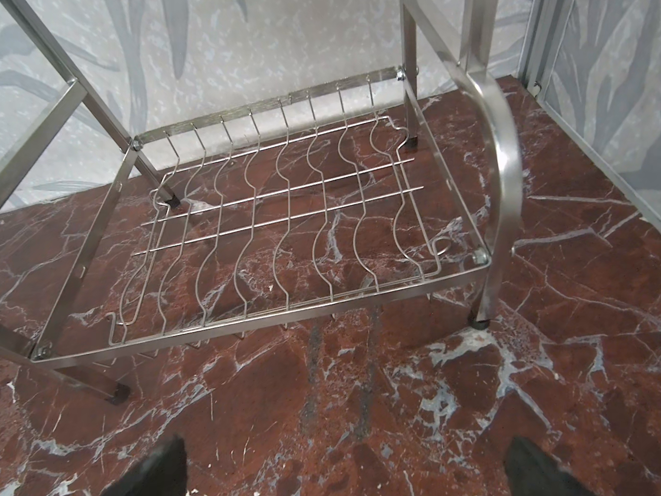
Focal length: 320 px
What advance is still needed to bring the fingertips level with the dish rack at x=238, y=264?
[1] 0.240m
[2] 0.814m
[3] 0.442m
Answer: 1
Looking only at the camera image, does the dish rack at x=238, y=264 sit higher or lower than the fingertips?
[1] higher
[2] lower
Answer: 1
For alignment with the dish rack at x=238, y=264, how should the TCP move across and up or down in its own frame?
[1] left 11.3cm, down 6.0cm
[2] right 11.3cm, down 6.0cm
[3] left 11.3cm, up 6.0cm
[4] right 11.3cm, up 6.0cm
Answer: 1
